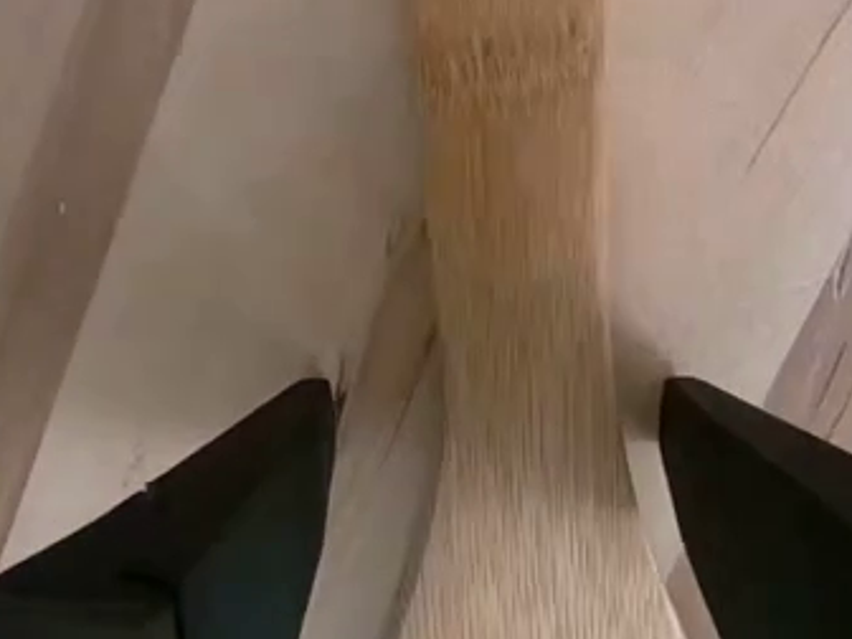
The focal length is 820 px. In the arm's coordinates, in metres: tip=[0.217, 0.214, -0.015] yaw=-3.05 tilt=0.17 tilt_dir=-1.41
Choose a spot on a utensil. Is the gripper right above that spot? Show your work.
Utensil: pixel (521, 396)
Going straight down, the gripper lands at: (502, 410)
Error right in the picture ≈ 0.002 m
Error up in the picture ≈ 0.003 m
Picture right, in the arm's axes = (cos(yaw), sin(yaw)) = (cos(-3.05), sin(-3.05)) = (-0.996, -0.091)
Picture up, in the arm's axes = (-sin(yaw), cos(yaw)) = (0.091, -0.996)
Move = error right · picture right + error up · picture up = 0.002 · (-0.996, -0.091) + 0.003 · (0.091, -0.996) = (-0.002, -0.003) m
New position = tip + move = (0.217, 0.214) + (-0.002, -0.003) = (0.215, 0.211) m
Length of the move = √((-0.002)² + (-0.003)²) = 0.004 m
Lined up (within 0.02 m)? 0.004 < 0.02, so yes
